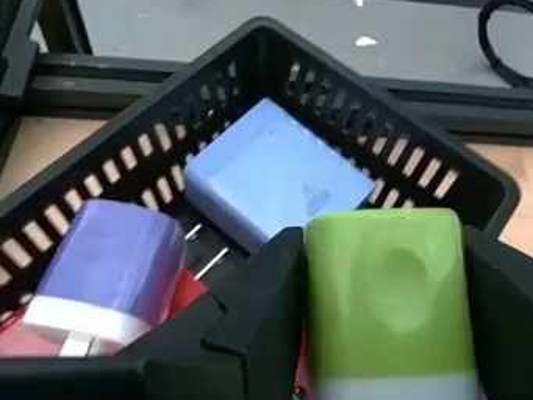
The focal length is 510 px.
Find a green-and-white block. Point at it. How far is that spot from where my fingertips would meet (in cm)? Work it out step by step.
Where the fingertips would meet: pixel (376, 243), depth ≈ 11.0 cm
Green-and-white block: pixel (386, 310), depth ≈ 8.3 cm
Forward = object depth - fingertip depth = 8.3 - 11.0 = -2.7 cm
Right of the fingertips ≈ -0.1 cm
Down from the fingertips ≈ 0.6 cm
Straight-line distance = sqrt(forward^2 + right^2 + down^2) = sqrt((-2.7)^2 + (-0.1)^2 + 0.6^2) = 2.8 cm
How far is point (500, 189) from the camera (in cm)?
15.9
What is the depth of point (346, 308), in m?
0.084
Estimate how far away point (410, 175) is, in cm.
17.9
